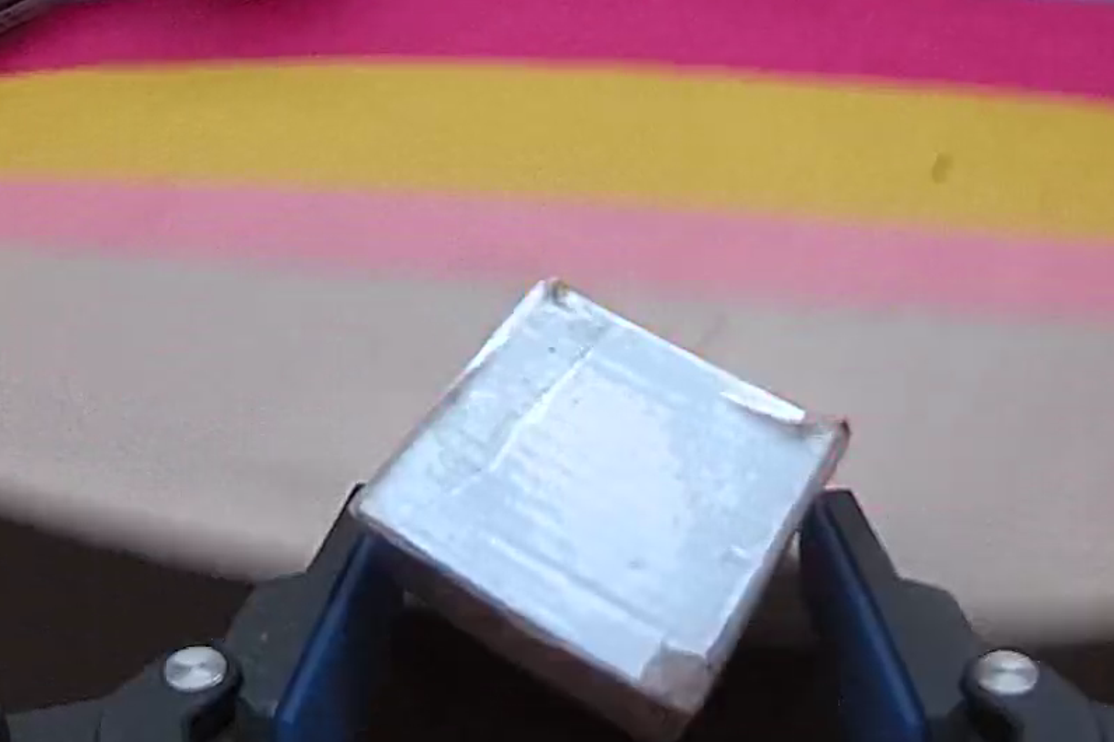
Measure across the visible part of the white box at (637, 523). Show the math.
Real span ≈ 4.3 cm
Edges: (435, 410), (760, 592)
Span in the image = √((760 − 435)² + (592 − 410)²) = 372 px
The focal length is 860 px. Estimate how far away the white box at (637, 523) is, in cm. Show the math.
Distance = focal length × real span / span in the image = 860 × 4.3 / 372 = 9.9 cm
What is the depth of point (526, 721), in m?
0.12
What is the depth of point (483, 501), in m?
0.09
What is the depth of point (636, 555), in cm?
9.0
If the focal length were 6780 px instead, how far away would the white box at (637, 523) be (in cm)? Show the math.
Distance = focal length × real span / span in the image = 6780 × 4.3 / 372 = 78.4 cm
